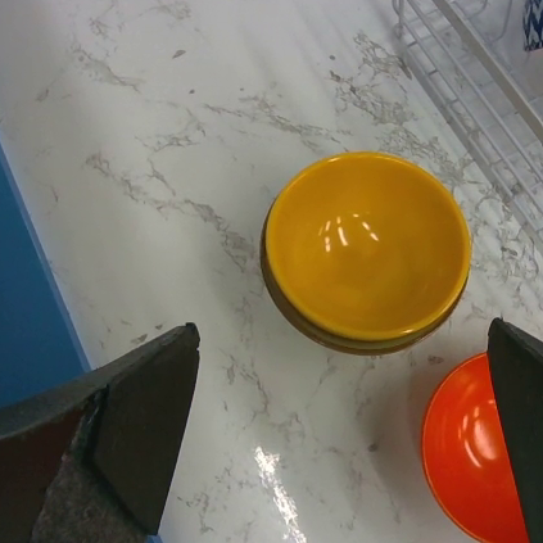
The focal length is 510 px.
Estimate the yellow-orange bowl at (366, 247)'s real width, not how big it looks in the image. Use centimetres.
11.4cm
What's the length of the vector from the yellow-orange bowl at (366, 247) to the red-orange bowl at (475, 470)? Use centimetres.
15.4cm
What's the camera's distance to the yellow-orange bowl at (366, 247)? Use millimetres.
306mm
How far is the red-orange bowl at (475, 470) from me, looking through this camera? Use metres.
0.311m
